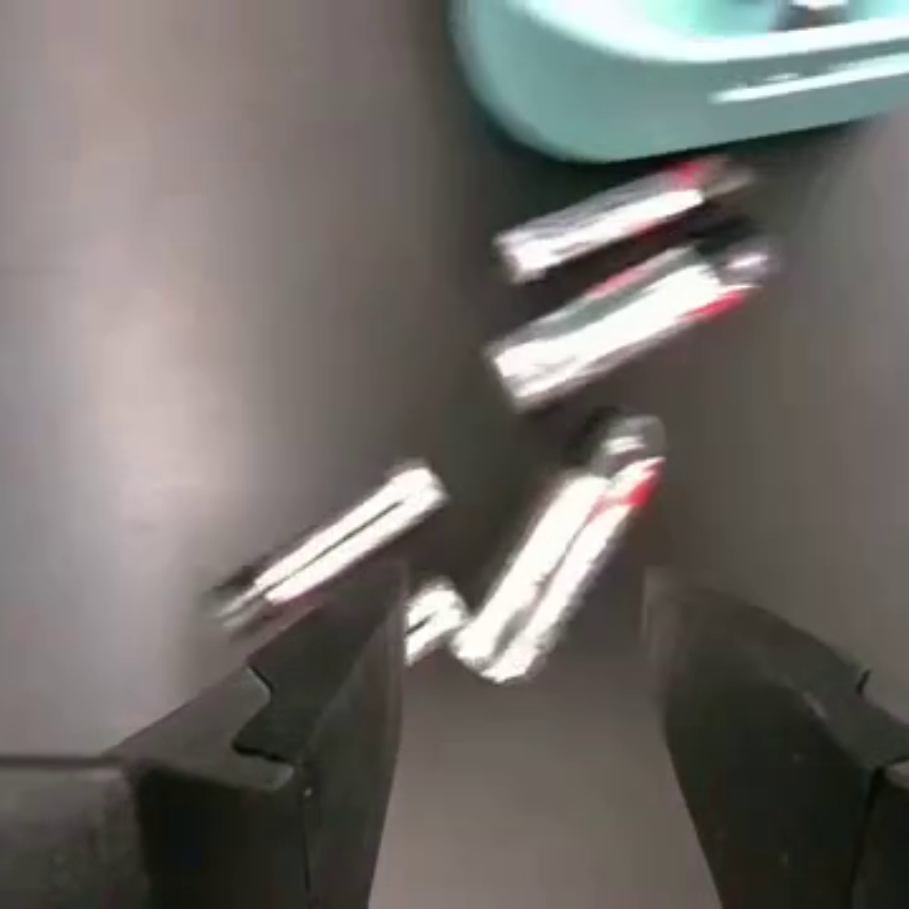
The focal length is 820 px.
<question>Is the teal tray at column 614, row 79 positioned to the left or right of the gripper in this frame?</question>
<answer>right</answer>
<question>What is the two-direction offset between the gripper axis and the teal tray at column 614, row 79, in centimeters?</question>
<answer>right: 1.1 cm; up: 6.7 cm</answer>
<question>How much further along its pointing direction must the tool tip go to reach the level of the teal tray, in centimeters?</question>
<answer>2.2 cm</answer>
